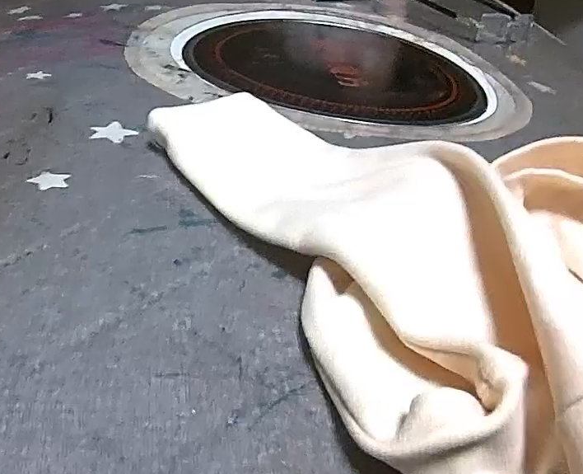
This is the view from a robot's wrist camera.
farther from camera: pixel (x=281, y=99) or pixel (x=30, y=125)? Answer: Pixel (x=281, y=99)
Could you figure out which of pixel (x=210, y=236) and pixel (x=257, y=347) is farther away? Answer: Pixel (x=210, y=236)
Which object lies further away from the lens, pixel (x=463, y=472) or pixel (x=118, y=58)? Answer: Pixel (x=118, y=58)
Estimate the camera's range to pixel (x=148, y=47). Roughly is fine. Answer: 0.45 meters
